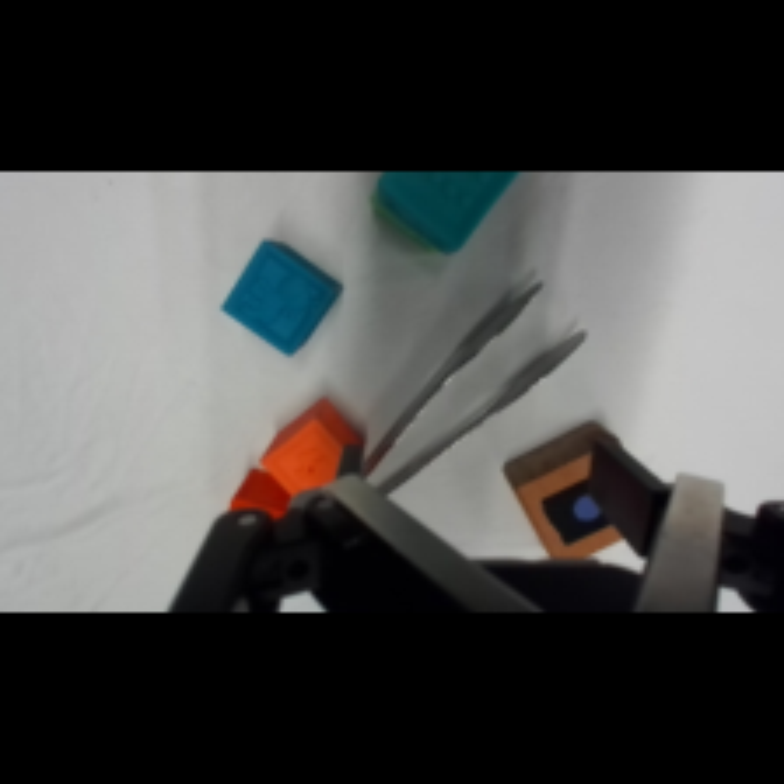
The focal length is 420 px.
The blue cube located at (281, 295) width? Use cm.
6

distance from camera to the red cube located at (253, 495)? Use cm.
33

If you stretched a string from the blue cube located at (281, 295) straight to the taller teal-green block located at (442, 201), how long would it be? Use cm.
12

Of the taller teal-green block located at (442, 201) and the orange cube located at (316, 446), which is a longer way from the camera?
orange cube

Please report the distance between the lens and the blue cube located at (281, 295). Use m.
0.28

